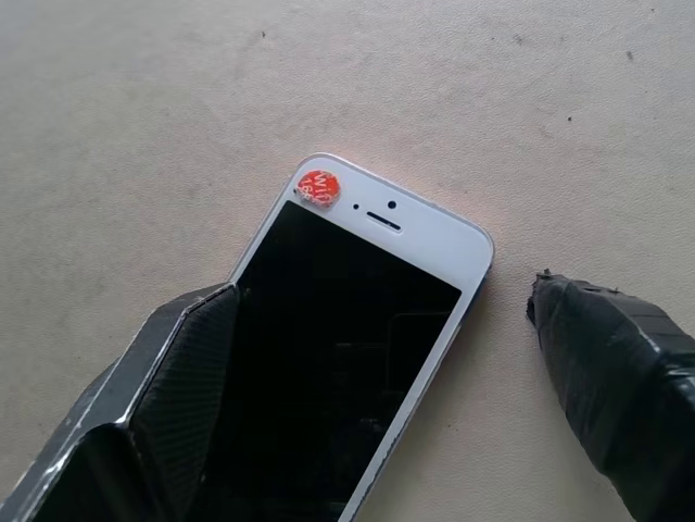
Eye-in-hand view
The camera is separated from point (133, 255) by 128 mm.
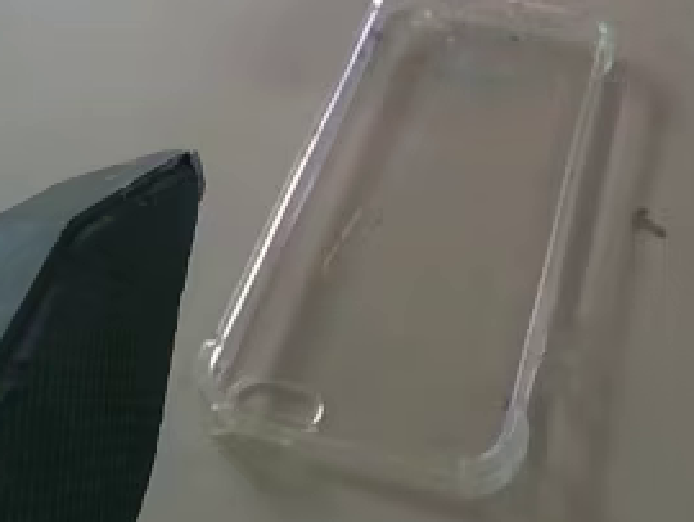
The camera is separated from point (656, 240) by 201 mm.
